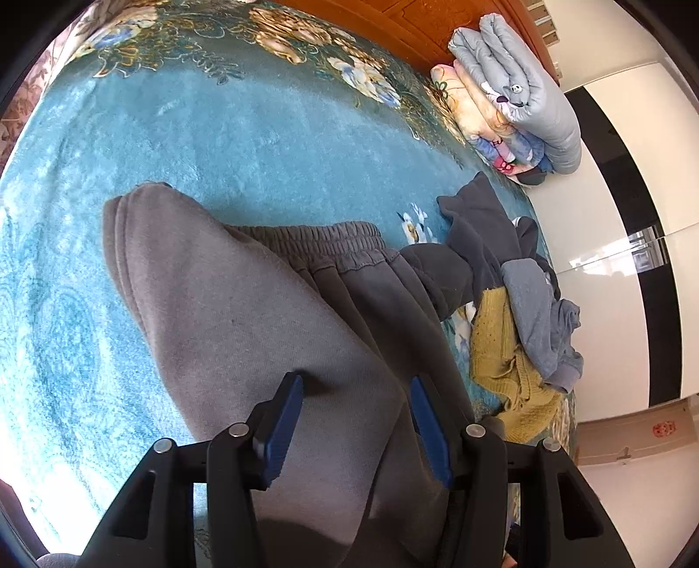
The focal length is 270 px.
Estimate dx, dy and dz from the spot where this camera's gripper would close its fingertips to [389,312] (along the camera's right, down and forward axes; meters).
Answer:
(0.029, -0.032, 0.088)

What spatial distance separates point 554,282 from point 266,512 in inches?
26.17

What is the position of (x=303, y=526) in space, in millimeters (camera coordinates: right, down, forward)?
(-28, 121, 112)

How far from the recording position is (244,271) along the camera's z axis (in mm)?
108

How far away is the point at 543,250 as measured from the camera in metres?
1.011

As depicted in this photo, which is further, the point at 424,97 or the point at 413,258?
the point at 424,97

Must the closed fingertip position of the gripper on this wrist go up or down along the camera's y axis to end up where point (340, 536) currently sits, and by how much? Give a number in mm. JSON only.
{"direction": "down", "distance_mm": 96}

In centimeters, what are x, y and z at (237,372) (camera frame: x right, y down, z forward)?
(-5.2, 2.8, 11.0)

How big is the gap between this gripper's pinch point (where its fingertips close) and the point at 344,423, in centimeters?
2.2

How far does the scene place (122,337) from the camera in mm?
125

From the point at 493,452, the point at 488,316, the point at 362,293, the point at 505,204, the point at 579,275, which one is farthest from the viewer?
the point at 579,275

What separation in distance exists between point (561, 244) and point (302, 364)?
1.556 m

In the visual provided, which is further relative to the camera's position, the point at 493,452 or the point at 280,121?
the point at 280,121

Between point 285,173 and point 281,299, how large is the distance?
0.185m

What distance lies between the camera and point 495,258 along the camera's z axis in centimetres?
36.4

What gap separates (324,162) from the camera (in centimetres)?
27.8

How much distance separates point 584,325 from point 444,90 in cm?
132.9

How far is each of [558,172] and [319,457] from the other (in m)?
1.422

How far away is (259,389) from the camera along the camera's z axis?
0.114 m

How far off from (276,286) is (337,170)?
0.233 m

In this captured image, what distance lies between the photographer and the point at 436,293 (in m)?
0.265

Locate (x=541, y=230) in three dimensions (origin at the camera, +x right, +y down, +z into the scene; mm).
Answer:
(956, -402, 1081)

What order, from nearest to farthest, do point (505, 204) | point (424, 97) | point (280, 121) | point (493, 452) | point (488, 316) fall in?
point (493, 452), point (280, 121), point (488, 316), point (424, 97), point (505, 204)

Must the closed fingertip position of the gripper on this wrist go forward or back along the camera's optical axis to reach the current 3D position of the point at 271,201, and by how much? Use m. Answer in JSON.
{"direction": "forward", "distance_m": 0.093}

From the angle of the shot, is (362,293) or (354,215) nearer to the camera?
(362,293)

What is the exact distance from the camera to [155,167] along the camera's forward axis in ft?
0.503

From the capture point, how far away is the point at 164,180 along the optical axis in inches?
6.24
